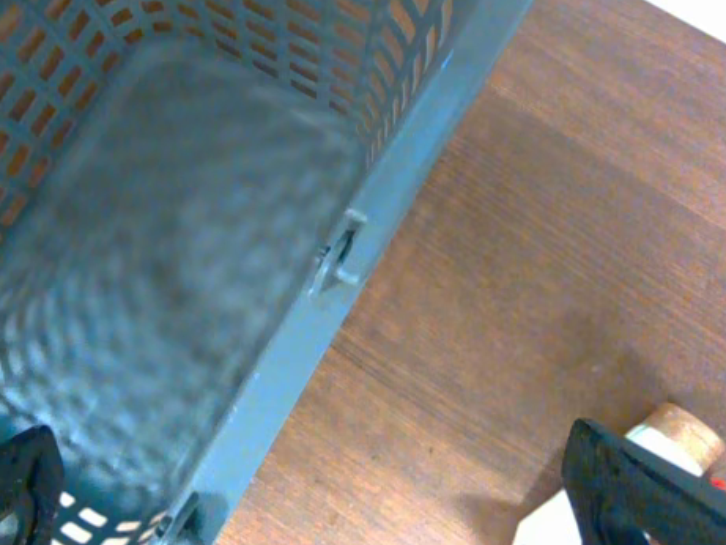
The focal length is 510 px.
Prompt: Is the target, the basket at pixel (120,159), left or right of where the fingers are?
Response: Left.

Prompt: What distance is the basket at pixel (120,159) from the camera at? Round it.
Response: About 0.43 m.

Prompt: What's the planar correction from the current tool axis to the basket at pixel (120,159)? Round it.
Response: 0.16 m left / 0.03 m down.

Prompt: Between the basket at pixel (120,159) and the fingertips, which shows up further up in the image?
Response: The basket at pixel (120,159).

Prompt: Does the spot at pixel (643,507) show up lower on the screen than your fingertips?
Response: Yes.

